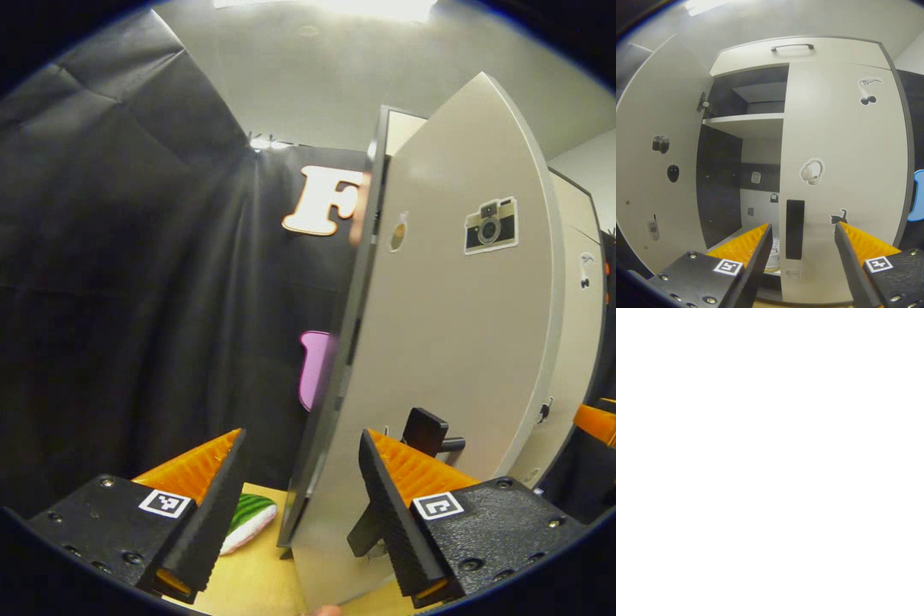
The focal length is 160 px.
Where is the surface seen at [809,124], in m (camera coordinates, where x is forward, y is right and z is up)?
(0.280, 0.074, 0.065)

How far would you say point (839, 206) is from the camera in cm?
24.2

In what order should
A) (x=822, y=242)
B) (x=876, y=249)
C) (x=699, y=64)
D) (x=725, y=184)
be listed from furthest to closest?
(x=725, y=184), (x=699, y=64), (x=822, y=242), (x=876, y=249)

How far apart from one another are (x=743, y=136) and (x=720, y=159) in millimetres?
150

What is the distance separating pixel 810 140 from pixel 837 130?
5.7 cm

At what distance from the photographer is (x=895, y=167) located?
0.214 m

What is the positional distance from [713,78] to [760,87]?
162mm

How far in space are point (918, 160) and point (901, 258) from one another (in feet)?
2.335

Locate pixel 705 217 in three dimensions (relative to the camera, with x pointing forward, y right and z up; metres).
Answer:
(0.411, -0.214, -0.217)

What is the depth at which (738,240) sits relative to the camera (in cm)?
11.3

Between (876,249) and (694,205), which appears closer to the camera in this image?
(876,249)

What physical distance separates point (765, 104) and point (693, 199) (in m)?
0.498

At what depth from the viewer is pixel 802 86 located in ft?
0.973

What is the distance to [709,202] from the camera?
1.451 feet

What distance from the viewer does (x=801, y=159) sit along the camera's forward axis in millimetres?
276

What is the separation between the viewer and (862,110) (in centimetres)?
24.8

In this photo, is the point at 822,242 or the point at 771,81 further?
the point at 771,81

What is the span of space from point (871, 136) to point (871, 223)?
19.4cm

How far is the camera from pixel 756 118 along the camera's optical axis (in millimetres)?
357

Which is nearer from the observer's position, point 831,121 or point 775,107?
point 831,121

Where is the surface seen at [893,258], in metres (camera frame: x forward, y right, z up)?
(0.046, 0.068, -0.071)

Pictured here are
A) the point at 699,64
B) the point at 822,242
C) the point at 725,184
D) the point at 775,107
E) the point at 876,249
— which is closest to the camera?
the point at 876,249

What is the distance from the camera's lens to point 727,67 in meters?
0.384
